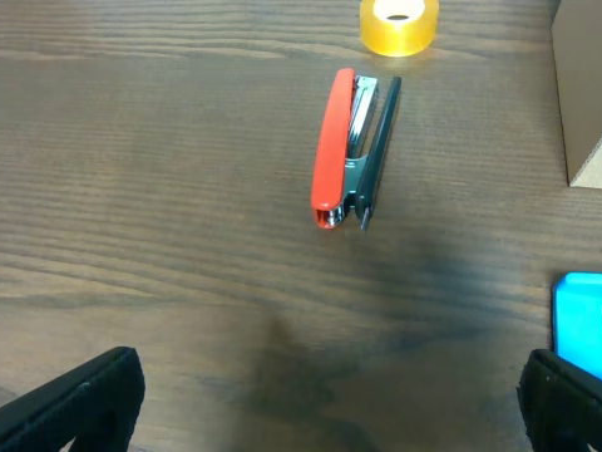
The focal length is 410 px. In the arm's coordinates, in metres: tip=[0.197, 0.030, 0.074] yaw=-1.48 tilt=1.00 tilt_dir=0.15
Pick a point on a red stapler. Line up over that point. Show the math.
Red stapler: pixel (345, 171)
Spot straight below the gripper: (344, 415)
Gap right in the picture ≈ 0.003 m
Gap up in the picture ≈ 0.110 m
Picture right, in the arm's axes = (cos(yaw), sin(yaw)) = (cos(-1.48), sin(-1.48)) = (0.091, -0.996)
Picture up, in the arm's axes = (-sin(yaw), cos(yaw)) = (0.996, 0.091)
Move = gap right × picture right + gap up × picture up = 0.003 × (0.091, -0.996) + 0.110 × (0.996, 0.091) = (0.110, 0.007) m
Goal = tip + move = (0.197, 0.030) + (0.110, 0.007) = (0.307, 0.037) m
Length of the move = √(0.110² + 0.007²) = 0.110 m
Already lined up (within 0.02 m)? 0.110 ≥ 0.02, so no
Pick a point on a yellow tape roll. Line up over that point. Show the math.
Yellow tape roll: pixel (398, 20)
Spot straight below the gripper: (344, 415)
Gap right in the picture ≈ 0.038 m
Gap up in the picture ≈ 0.223 m
Picture right, in the arm's axes = (cos(yaw), sin(yaw)) = (cos(-1.48), sin(-1.48)) = (0.091, -0.996)
Picture up, in the arm's axes = (-sin(yaw), cos(yaw)) = (0.996, 0.091)
Move = gap right × picture right + gap up × picture up = 0.038 × (0.091, -0.996) + 0.223 × (0.996, 0.091) = (0.226, -0.018) m
Goal = tip + move = (0.197, 0.030) + (0.226, -0.018) = (0.423, 0.012) m
Length of the move = √(0.226² + (-0.018)²) = 0.227 m
Already lined up (within 0.02 m)? 0.227 ≥ 0.02, so no
